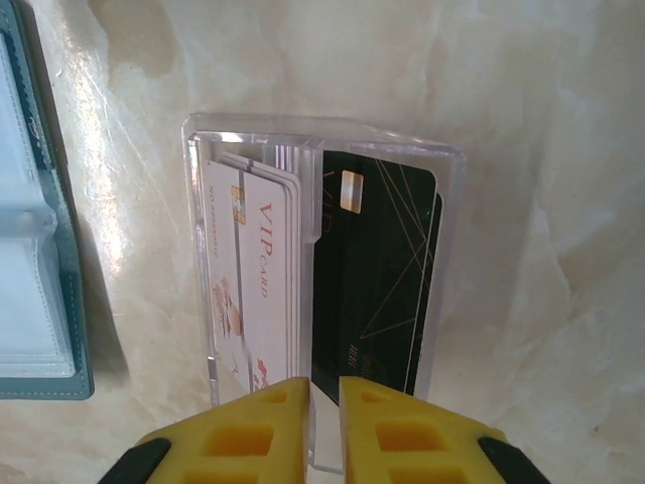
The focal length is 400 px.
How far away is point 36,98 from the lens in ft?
0.460

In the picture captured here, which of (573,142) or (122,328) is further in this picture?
(122,328)

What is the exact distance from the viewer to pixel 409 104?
0.141 metres

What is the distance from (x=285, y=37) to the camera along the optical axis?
5.29 inches

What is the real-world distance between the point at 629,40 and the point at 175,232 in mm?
177

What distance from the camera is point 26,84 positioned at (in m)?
0.137

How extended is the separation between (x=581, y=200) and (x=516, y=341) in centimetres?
6.6

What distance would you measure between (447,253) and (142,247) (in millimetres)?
124

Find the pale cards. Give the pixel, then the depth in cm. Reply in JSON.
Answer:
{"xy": [252, 272], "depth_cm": 12.7}

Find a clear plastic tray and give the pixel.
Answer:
(323, 136)

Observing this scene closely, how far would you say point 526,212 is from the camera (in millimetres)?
154

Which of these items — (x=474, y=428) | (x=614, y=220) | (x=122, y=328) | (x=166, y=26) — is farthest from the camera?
(x=122, y=328)

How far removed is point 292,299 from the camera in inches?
4.43

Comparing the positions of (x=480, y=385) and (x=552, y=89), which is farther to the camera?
(x=480, y=385)

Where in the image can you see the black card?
(373,282)

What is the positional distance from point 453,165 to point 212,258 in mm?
98

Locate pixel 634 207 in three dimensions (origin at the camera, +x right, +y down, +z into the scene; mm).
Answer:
(121, -15, 152)

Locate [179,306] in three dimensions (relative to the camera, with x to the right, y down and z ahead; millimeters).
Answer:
(-62, 26, 173)

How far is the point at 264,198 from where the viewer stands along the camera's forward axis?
111 mm

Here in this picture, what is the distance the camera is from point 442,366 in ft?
0.592
